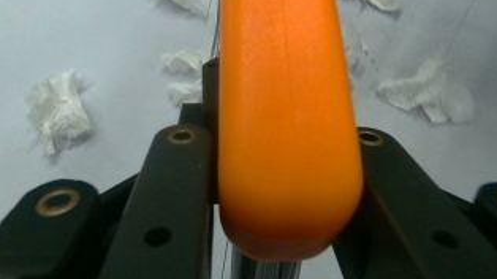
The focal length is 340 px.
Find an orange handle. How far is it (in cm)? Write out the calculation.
Location: (290, 152)
Edge pixels: (220, 94), (349, 94)
Size in the image = 349 − 220 = 129 px
Actual size ≈ 2.7 cm
Distance = focal length × actual size ÷ size in the image = 340 × 2.7 ÷ 129 = 7.1 cm
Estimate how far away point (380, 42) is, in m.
0.27
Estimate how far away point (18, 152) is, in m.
0.20
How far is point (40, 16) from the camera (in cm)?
25.9
